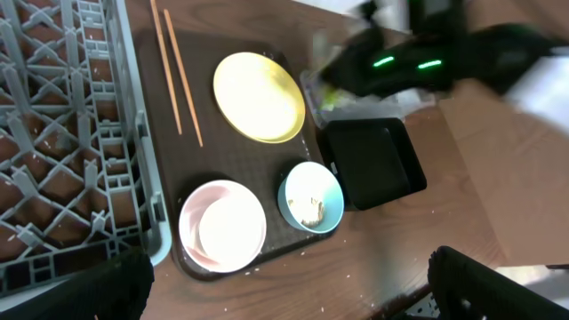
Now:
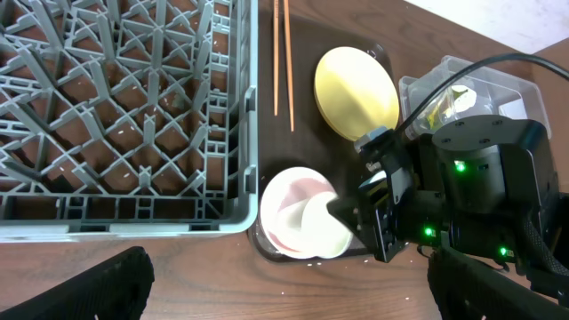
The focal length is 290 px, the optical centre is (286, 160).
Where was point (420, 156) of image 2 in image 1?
[331, 142]
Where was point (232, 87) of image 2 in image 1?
[123, 115]
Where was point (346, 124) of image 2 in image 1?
[254, 127]
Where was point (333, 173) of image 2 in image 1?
[253, 179]
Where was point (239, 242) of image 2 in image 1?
[167, 272]
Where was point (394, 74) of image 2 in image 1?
[293, 70]
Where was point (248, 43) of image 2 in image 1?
[127, 66]
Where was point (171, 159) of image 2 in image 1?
[65, 207]
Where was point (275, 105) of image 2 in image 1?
[177, 123]
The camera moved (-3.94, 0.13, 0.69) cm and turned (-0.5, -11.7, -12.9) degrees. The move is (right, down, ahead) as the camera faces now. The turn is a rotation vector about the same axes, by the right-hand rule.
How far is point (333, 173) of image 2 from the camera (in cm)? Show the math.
Match in image 1: (253, 179)
Lens distortion: small
Corrected for the turn = (253, 179) rotated by (0.5, 11.7, 12.9) degrees = (309, 175)
Parallax in x = 309 - 333 = -24 px
Pixels from centre = 309 - 286 = 23 px
Depth = (focal length · move right - pixels from centre · move ahead) / parallax = (290 · (-3.94) - 23 · 0.69) / (-24) = (-1142.6 - 15.87) / (-24) = -1158.47 / (-24) = 48.3 cm
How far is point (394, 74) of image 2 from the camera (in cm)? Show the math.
Match in image 1: (293, 70)
Lens distortion: small
Corrected for the turn = (293, 70) rotated by (0.5, 11.7, 12.9) degrees = (374, 75)
Parallax in x = 374 - 394 = -20 px
Pixels from centre = 374 - 286 = 88 px
Depth = (focal length · move right - pixels from centre · move ahead) / parallax = (290 · (-3.94) - 88 · 0.69) / (-20) = (-1142.6 - 60.72) / (-20) = -1203.32 / (-20) = 60.2 cm
